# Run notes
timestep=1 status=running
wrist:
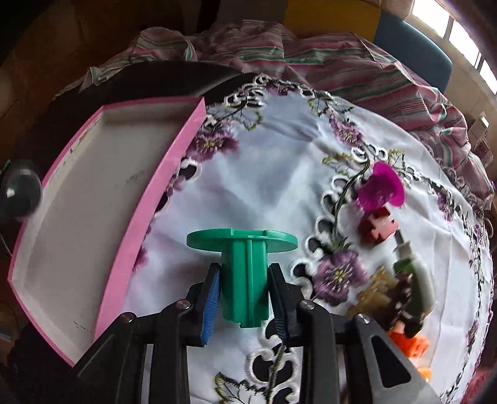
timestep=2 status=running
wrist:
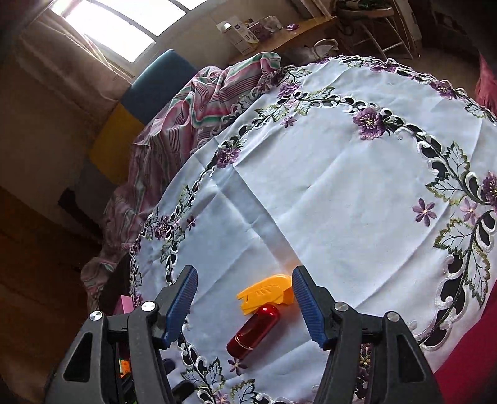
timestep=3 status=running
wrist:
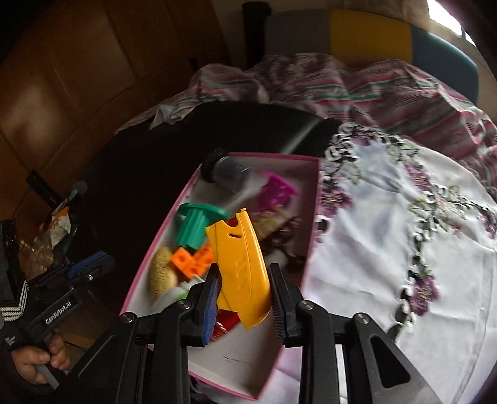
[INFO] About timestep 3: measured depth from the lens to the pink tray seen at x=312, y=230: 18.7 cm.
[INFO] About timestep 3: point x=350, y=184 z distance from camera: 24.9 cm.
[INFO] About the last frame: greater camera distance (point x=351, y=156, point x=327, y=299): Point x=351, y=156.
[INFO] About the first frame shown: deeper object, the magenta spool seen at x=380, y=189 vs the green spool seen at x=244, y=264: The magenta spool.
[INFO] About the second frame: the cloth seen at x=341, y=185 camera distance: 19.7 cm.
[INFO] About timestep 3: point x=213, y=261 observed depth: 20.8 cm.
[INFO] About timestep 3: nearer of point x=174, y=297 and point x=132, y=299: Point x=174, y=297.
